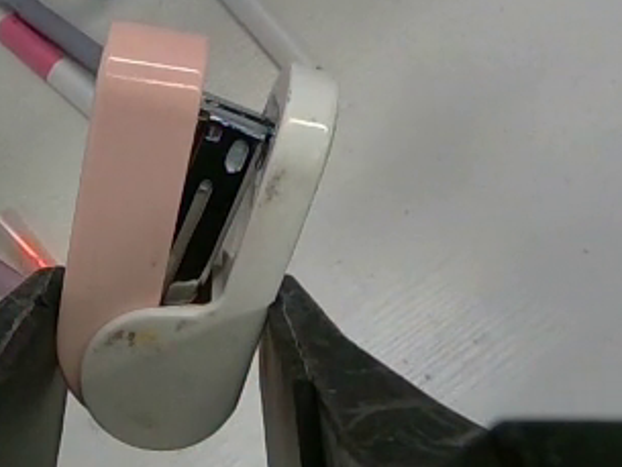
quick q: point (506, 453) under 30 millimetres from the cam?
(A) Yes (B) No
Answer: B
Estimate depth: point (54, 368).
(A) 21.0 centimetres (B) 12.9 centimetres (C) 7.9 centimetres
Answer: B
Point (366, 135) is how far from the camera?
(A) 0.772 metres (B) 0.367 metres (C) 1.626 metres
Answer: B
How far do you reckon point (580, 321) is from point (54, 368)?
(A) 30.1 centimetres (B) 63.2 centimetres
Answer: A
